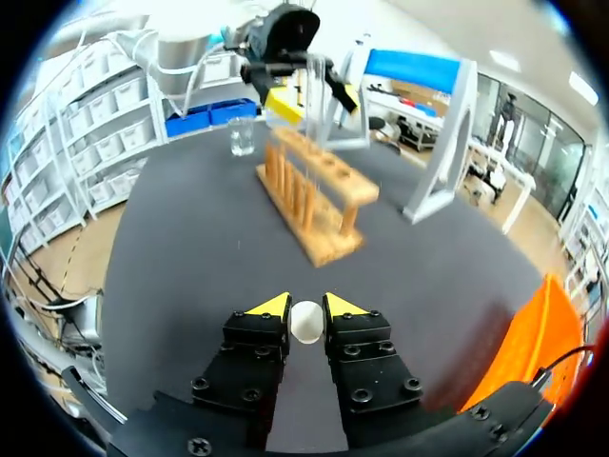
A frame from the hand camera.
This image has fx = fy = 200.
How far away does the spot at pixel (x=149, y=238) sit from the point where this was shot?
A: 9.4 inches B: 5.0 inches
A

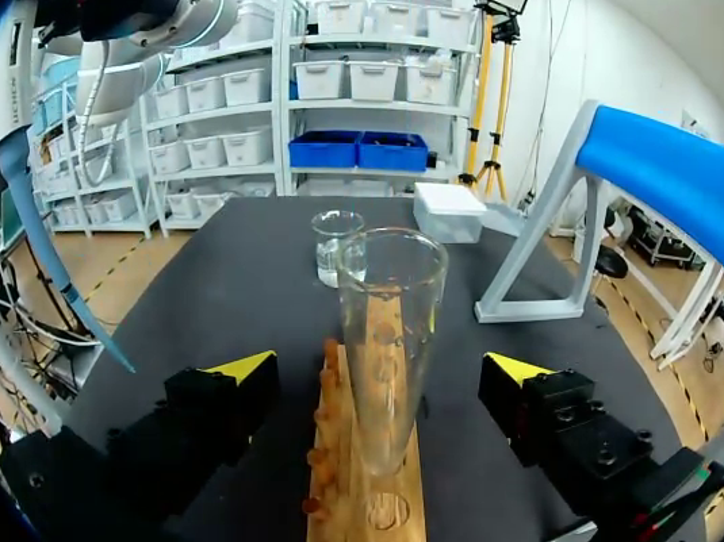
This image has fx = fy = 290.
How far away does the spot at pixel (x=278, y=192) sit from the point where this was shot?
A: 71.8 inches B: 120.3 inches
A

